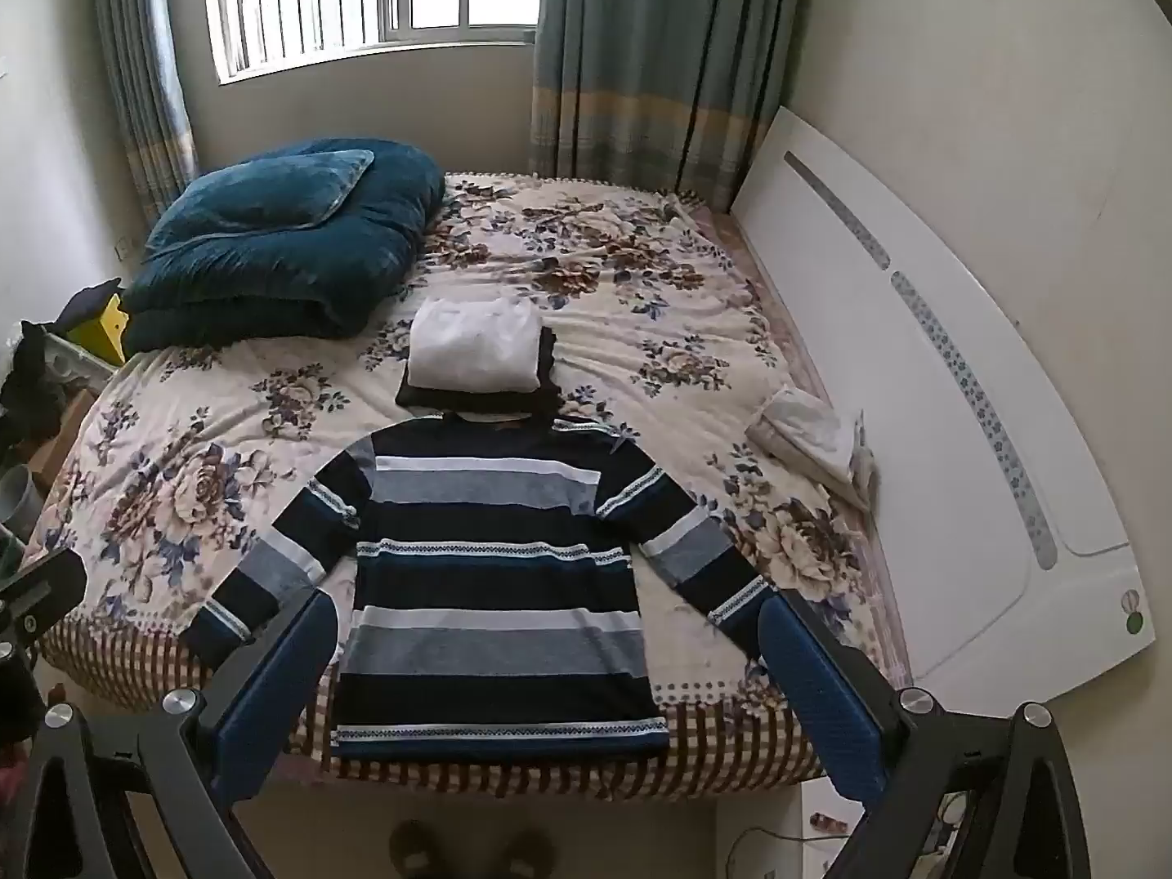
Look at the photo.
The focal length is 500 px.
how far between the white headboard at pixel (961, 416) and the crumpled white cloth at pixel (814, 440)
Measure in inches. Looks like 12.6 inches.
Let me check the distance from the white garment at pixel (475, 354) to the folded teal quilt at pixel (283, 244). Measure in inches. approx 21.5 inches
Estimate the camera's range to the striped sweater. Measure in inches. Somewhere near 29.7 inches.
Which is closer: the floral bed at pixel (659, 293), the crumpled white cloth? the crumpled white cloth
